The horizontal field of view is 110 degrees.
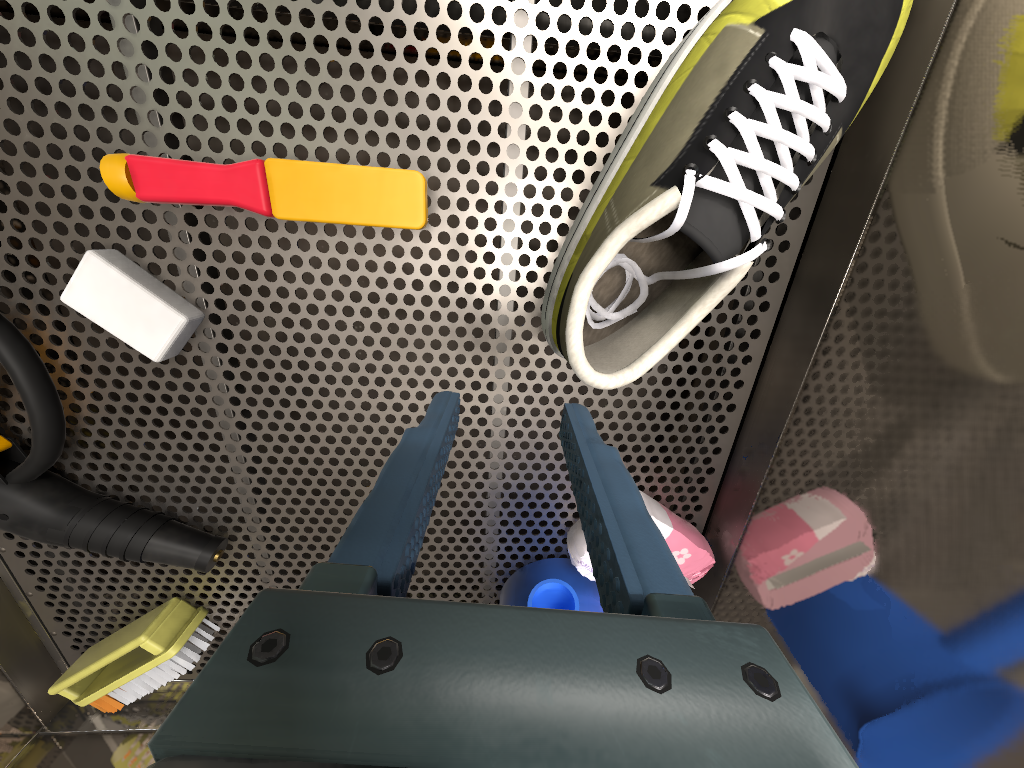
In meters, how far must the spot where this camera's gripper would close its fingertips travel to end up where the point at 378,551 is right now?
0.098

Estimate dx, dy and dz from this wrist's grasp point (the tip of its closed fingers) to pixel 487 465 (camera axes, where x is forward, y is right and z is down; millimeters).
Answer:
(153, -21, 59)

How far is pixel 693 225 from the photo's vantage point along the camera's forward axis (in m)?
0.166

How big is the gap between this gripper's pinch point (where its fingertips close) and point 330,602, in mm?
118

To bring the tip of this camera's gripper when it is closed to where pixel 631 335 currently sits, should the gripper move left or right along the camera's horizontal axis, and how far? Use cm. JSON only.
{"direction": "right", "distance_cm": 7.9}

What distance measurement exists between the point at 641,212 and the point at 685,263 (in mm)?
91

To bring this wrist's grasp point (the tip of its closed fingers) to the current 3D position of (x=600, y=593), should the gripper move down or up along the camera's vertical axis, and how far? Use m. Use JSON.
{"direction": "down", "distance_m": 0.039}

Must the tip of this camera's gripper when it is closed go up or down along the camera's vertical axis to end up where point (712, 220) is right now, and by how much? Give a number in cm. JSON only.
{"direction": "up", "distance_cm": 8.9}

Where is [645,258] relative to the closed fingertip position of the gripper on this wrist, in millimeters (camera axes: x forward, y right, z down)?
(70, 88, -96)

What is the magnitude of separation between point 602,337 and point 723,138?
0.413 feet

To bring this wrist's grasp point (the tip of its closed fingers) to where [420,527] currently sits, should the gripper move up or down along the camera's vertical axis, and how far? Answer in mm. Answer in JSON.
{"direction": "down", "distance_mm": 24}

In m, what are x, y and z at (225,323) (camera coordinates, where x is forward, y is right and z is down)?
(0.262, -0.208, -0.044)

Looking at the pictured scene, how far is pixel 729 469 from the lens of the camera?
0.334 meters

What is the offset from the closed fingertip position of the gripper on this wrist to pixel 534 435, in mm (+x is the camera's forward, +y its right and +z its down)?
(300, 30, 53)

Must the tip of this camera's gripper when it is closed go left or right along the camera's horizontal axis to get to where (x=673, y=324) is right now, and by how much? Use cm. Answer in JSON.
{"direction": "right", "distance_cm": 9.1}

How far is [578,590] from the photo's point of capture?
327 mm

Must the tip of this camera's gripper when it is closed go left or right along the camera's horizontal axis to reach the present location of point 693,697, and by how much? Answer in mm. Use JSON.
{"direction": "right", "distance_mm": 25}

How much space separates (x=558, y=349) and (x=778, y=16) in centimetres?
18.5

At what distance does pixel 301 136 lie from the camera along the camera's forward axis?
0.729 feet

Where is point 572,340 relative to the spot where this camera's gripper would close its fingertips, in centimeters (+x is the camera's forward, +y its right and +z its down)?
(1.7, 3.2, -3.6)
